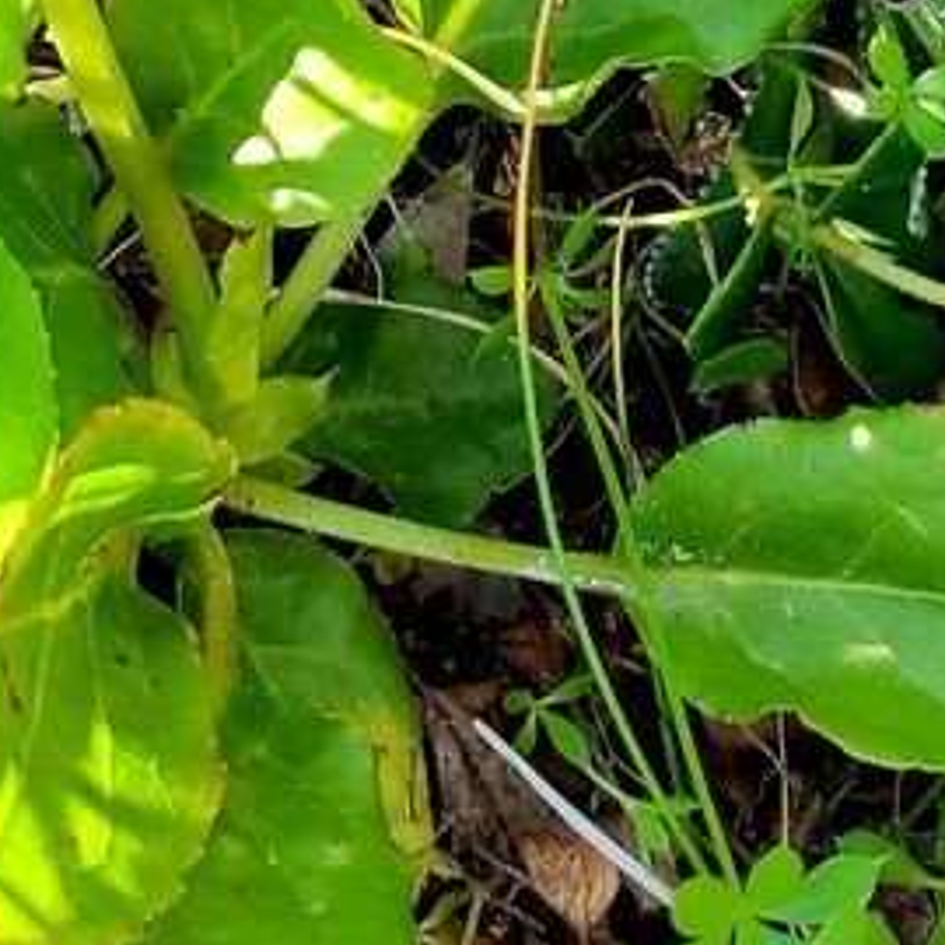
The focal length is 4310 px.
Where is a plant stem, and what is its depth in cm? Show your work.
Pixel: (425, 540)
Edge pixels: (225, 495), (635, 586)
Apparent size = √((635 - 225)² + (586 - 495)²) = 420 px
Real size ≈ 2.5 cm
Depth = focal length · real size / apparent size = 4310 · 2.5 / 420 = 25.7 cm
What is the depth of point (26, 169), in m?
0.247
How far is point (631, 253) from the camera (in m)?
0.273
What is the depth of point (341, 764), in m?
0.252
